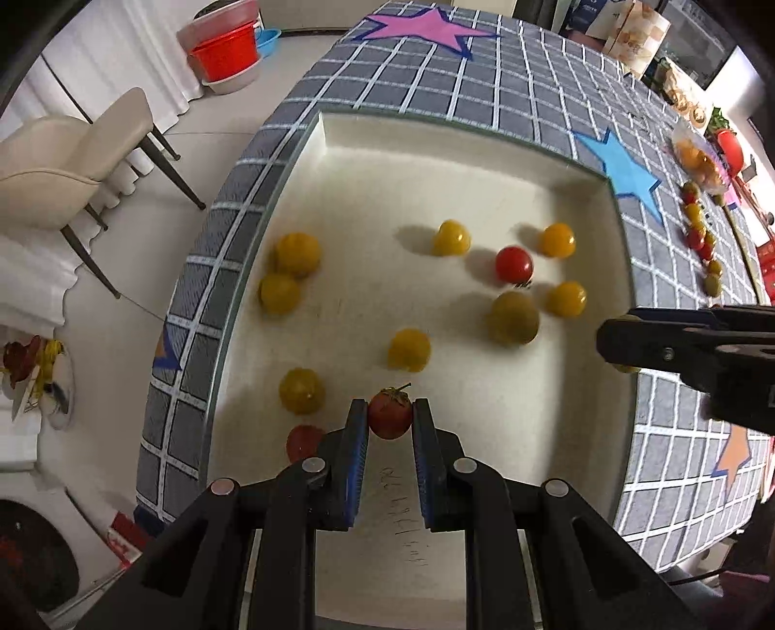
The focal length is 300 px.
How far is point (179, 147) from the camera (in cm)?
85.7
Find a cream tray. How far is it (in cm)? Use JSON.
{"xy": [368, 146], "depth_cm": 18.0}
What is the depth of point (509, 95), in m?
0.21
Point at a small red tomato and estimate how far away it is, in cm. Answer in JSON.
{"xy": [389, 412], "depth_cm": 10.9}
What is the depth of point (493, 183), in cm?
17.8
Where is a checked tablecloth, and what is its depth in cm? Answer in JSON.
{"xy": [485, 83], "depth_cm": 21.2}
